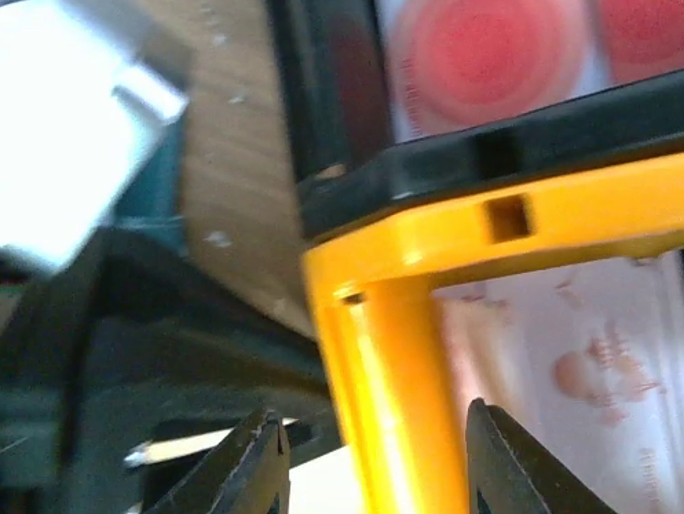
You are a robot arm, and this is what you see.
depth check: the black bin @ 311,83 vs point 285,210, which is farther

point 285,210

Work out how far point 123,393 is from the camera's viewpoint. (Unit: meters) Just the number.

0.11

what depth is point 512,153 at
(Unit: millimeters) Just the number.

79

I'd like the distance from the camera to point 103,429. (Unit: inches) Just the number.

4

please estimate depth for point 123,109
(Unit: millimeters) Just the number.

84

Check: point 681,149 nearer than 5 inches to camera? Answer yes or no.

Yes

